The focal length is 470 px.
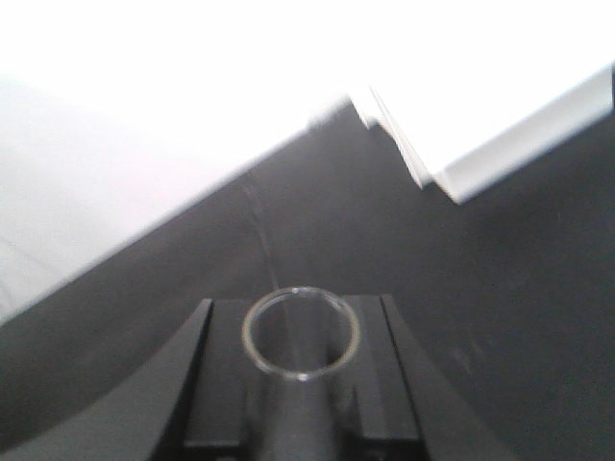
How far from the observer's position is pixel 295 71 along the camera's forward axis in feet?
1.849

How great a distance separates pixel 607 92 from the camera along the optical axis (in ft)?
1.128

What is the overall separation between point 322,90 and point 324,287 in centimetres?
29.3

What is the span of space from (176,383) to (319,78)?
53.1cm

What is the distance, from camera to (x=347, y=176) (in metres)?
0.473

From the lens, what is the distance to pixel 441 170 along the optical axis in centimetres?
35.1

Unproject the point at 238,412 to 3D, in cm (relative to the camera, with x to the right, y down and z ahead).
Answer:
(-1.0, 3.4, 8.1)

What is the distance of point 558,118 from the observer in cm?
34.4

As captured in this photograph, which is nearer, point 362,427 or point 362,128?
point 362,427

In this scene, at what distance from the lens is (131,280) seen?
558mm

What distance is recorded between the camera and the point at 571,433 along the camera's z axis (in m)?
0.221

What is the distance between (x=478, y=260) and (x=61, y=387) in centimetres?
41.5

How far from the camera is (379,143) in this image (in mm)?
485

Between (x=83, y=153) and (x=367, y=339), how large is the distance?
551 mm

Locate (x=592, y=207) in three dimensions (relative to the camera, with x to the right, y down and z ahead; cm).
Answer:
(18.6, -0.2, 30.1)

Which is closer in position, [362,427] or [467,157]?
[362,427]
